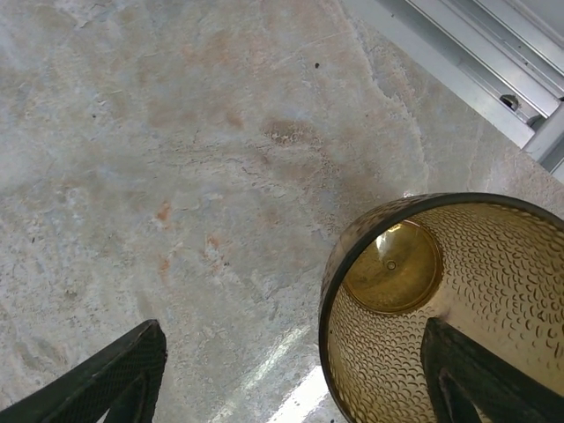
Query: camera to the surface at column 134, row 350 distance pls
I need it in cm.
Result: 7.8 cm
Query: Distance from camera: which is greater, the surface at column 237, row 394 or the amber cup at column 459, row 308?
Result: the surface at column 237, row 394
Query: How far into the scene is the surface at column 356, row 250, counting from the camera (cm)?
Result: 8.5 cm
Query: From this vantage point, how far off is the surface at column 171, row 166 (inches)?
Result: 6.4 in
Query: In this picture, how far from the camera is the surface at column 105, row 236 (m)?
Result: 0.168 m
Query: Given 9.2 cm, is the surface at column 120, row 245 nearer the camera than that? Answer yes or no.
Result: no
